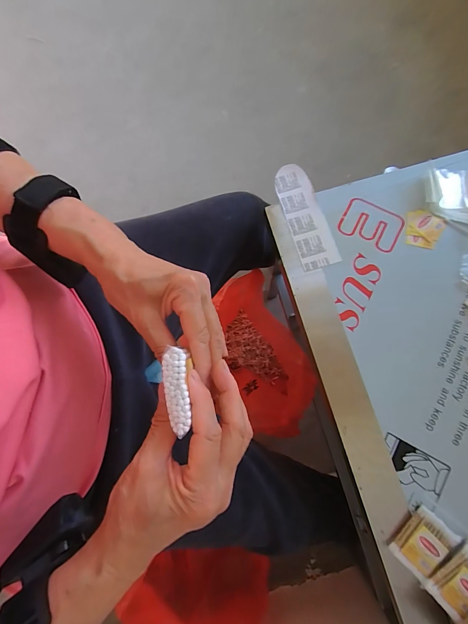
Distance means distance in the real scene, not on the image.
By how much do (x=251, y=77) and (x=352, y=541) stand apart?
1.430 meters

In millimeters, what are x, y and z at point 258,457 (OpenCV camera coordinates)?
(39, 232, 488)

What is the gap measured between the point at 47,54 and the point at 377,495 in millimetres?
1887

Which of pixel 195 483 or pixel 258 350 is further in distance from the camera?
pixel 258 350

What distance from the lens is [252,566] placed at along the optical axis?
74.3cm

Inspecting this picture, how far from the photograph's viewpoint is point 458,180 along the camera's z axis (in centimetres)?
48.6

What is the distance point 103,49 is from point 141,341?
154.4cm

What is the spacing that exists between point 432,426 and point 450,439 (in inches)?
1.12

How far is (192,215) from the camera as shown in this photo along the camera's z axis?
0.485 metres

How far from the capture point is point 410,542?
386 mm

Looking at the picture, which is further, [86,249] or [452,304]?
[452,304]

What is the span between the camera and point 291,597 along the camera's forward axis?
765 mm

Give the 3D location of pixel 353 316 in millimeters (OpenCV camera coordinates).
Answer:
(181, 7, 461)

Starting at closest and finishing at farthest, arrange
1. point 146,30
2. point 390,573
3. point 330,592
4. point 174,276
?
1. point 174,276
2. point 390,573
3. point 330,592
4. point 146,30

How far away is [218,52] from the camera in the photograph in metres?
1.230

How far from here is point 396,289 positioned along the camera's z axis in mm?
465

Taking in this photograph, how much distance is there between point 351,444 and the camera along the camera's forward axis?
0.423m

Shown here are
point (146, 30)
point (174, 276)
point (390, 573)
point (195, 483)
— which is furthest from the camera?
point (146, 30)

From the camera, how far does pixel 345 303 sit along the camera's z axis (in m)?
0.464

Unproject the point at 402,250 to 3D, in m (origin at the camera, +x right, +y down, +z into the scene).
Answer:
(0.264, -0.097, 0.478)

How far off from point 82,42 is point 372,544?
198.8cm

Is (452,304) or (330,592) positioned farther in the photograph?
(330,592)

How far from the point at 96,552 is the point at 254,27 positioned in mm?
1609
